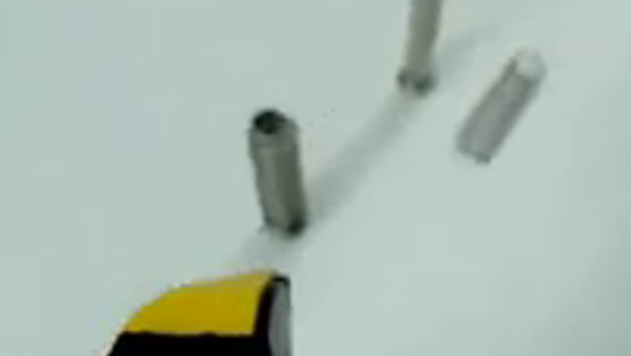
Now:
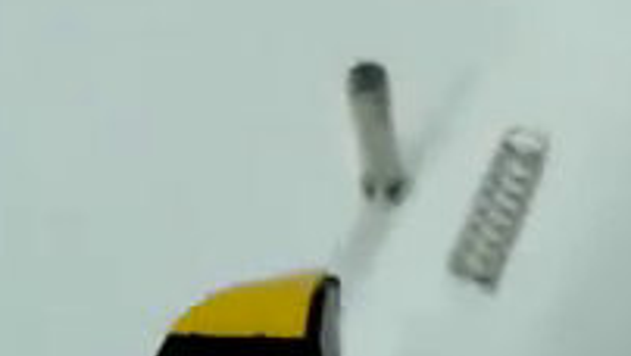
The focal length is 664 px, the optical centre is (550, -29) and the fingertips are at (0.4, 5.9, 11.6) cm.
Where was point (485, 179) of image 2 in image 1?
[491, 90]
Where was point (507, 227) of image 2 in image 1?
[504, 124]
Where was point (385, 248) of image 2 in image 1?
[405, 131]
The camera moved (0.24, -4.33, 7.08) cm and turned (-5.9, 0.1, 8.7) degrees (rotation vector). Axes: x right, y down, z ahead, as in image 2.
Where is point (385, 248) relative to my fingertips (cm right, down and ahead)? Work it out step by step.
Same point in image 1: (405, 131)
Lens distortion: too large to triangulate
Depth by eye: about 18.7 cm
Right of the camera: about -5.0 cm
Down from the camera: about 8.5 cm
Offset = (right, down, depth) - fingertips = (-5.0, 8.5, 18.7) - (0.4, 5.9, 11.6) = (-5.4, 2.6, 7.1) cm
Would closing now pinch that exact spot? no
